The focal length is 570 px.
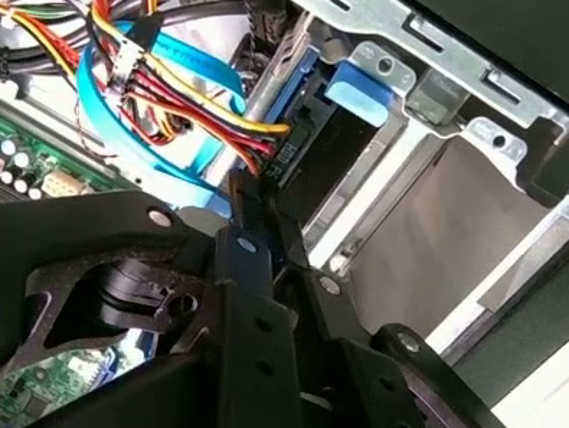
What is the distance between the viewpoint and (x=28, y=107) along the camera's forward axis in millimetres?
308

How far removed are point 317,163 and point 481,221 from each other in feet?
0.273

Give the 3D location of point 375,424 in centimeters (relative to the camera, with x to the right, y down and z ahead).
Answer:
(1.3, 3.1, 8.4)

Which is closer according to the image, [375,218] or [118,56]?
[118,56]

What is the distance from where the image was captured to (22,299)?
7.2 cm

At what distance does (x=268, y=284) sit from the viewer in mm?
111

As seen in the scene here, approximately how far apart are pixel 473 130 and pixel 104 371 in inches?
11.33

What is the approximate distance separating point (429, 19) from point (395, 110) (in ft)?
0.090

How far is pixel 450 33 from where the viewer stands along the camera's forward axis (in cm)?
13.6

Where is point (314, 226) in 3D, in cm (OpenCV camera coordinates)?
(0.9, 0.4, 17.4)

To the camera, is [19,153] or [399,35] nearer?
[399,35]

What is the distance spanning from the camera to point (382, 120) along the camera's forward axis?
15.1 centimetres

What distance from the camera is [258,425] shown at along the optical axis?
0.071 metres

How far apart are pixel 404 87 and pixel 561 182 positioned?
45 mm

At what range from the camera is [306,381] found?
10.7 cm

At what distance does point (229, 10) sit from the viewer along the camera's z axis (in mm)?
233

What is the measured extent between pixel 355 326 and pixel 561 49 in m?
0.075

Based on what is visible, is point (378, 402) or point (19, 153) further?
point (19, 153)

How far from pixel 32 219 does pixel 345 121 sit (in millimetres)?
96

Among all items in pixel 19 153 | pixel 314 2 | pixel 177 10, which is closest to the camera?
pixel 314 2

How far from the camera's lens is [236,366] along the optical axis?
0.263ft

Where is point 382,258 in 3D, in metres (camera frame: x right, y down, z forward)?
(0.051, 0.024, 0.306)

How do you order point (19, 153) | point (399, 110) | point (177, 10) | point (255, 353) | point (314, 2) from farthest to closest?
point (19, 153) → point (177, 10) → point (399, 110) → point (314, 2) → point (255, 353)
